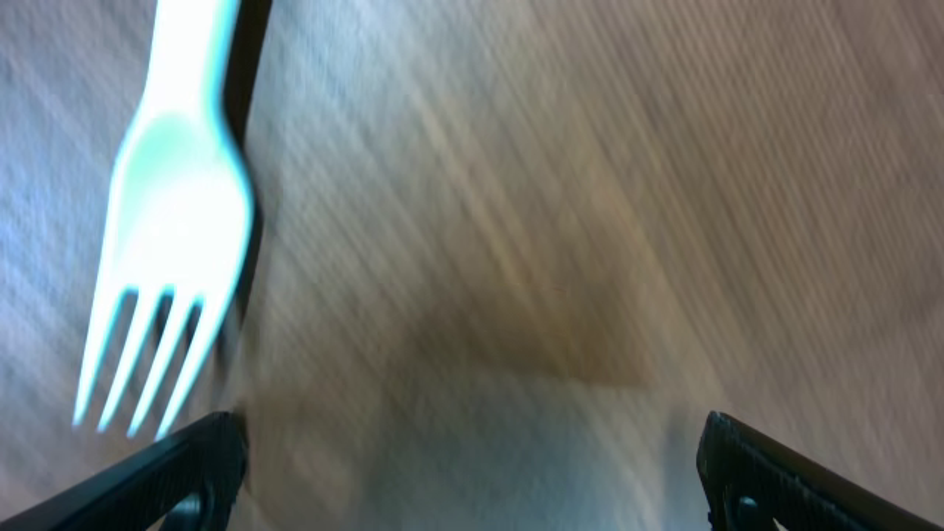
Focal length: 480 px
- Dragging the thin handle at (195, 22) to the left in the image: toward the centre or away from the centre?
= away from the centre
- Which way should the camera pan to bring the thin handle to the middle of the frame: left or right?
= left
